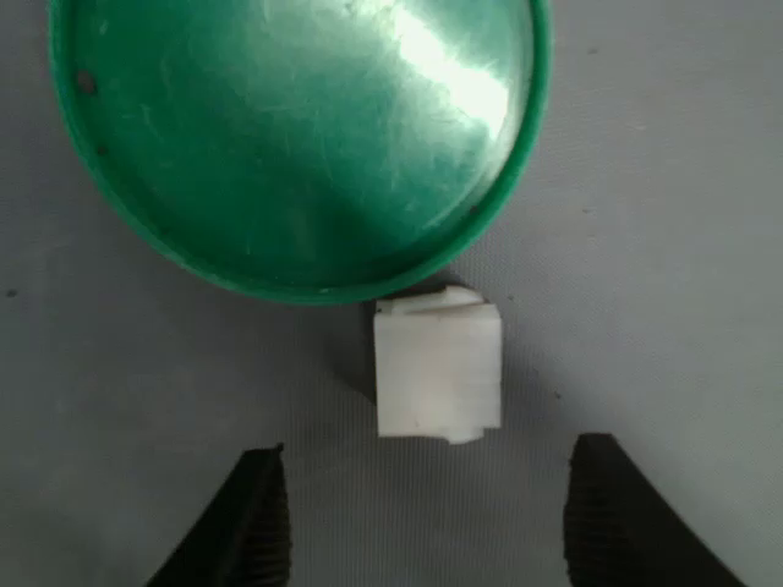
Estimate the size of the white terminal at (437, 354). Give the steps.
Physical size ~ 2.9 cm
Endpoints: (437, 290), (437, 438)
Size in the image = 438 - 290 = 148 px
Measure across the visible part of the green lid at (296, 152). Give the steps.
Physical size ~ 8.5 cm
Endpoints: (77, 152), (530, 152)
Size in the image = 530 - 77 = 453 px
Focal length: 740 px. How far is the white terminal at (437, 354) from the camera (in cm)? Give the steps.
Depth = focal length * physical size / size in the image = 740 * 2.9 / 148 = 14.5 cm
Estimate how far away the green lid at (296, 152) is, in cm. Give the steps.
Depth = focal length * physical size / size in the image = 740 * 8.5 / 453 = 13.9 cm
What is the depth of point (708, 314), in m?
0.154
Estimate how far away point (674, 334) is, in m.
0.155
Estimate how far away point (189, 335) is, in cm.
15.5
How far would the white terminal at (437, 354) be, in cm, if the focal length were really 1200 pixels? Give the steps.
Depth = focal length * physical size / size in the image = 1200 * 2.9 / 148 = 23.5 cm
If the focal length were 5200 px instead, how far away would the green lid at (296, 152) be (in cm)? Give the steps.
Depth = focal length * physical size / size in the image = 5200 * 8.5 / 453 = 97.6 cm
